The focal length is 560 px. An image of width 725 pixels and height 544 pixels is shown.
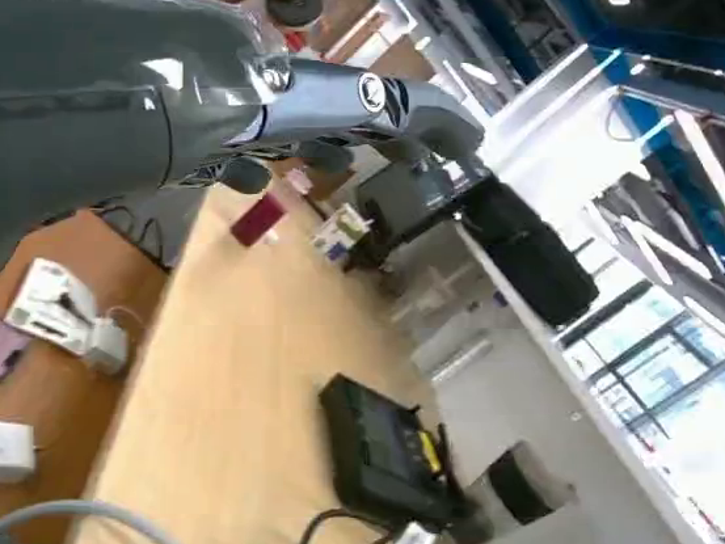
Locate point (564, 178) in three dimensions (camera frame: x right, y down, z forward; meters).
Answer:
(1.521, -0.702, 4.306)

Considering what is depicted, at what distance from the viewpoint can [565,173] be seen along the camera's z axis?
14.082 feet

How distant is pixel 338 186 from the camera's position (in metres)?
1.43

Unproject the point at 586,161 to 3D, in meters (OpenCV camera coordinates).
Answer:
(1.673, -0.823, 4.268)

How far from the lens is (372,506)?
552mm

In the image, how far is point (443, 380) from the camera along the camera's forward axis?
3.551 feet

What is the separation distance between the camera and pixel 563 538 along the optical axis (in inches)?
28.18

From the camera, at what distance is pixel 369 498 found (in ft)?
1.78

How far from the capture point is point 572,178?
14.136 ft

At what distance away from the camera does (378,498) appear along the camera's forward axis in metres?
0.54

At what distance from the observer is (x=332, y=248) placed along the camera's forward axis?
3.636 ft

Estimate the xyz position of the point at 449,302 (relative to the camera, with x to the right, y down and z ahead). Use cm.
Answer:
(17.4, 6.2, 114.9)
